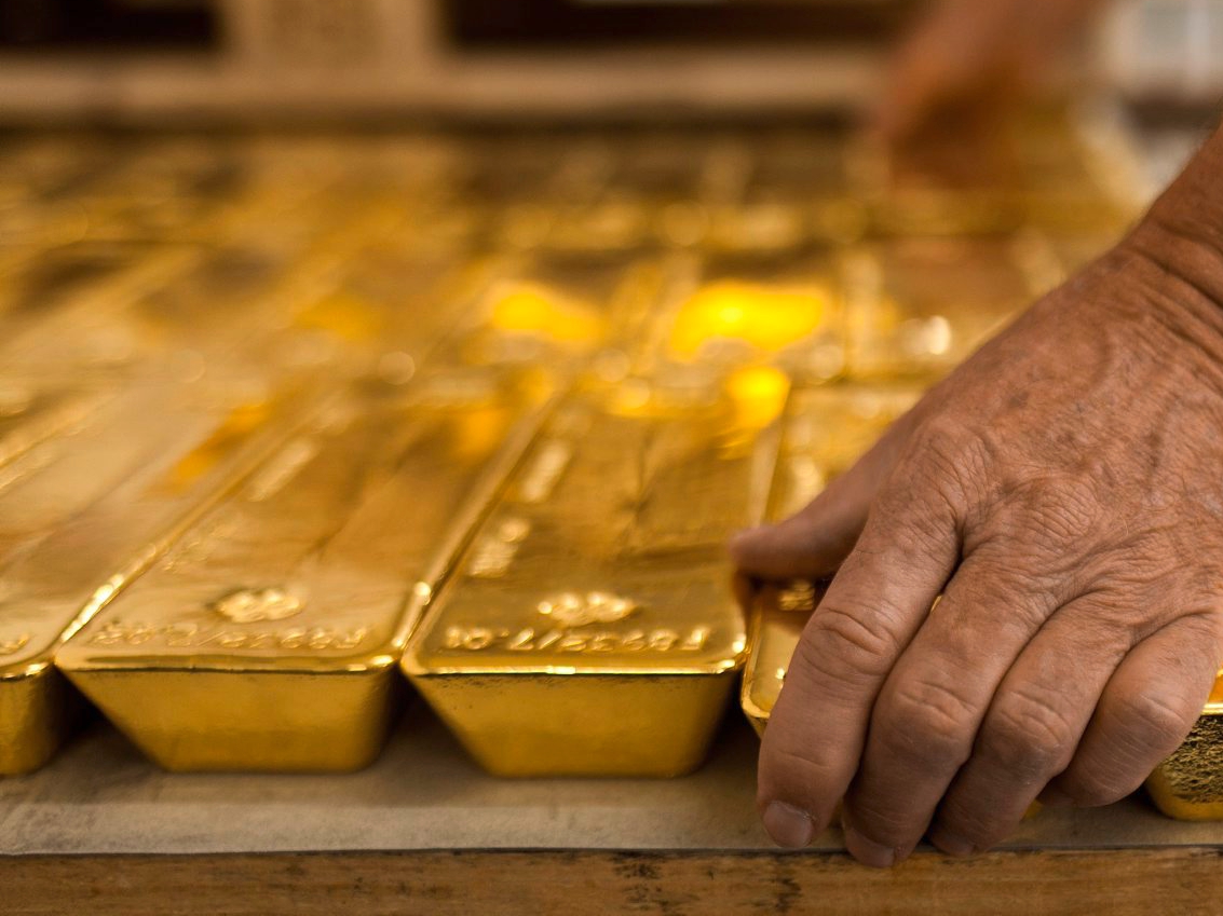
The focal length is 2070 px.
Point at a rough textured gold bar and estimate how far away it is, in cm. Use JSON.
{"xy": [303, 587], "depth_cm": 53.2}
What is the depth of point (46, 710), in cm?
50.8
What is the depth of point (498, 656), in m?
0.495
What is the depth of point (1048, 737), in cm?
45.6
